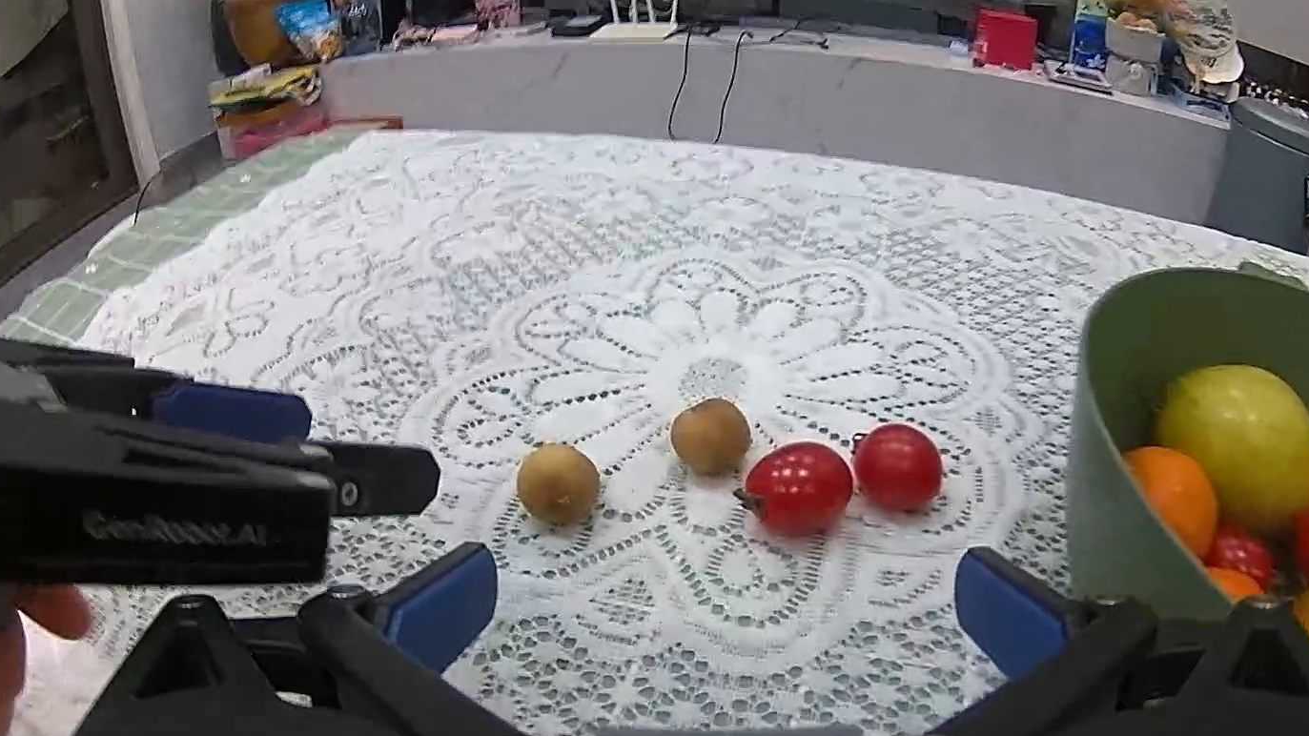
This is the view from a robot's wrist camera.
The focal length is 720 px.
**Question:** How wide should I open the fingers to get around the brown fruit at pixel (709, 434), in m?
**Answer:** About 0.026 metres across.

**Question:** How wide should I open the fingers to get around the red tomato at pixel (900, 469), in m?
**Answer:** About 0.030 metres across.

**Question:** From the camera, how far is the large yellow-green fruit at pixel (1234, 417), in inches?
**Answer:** Looks like 7.5 inches.

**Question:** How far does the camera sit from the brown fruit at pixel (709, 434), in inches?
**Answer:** I'd estimate 9.6 inches.

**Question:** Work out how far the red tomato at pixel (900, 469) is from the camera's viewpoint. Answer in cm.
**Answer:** Its depth is about 23.0 centimetres.

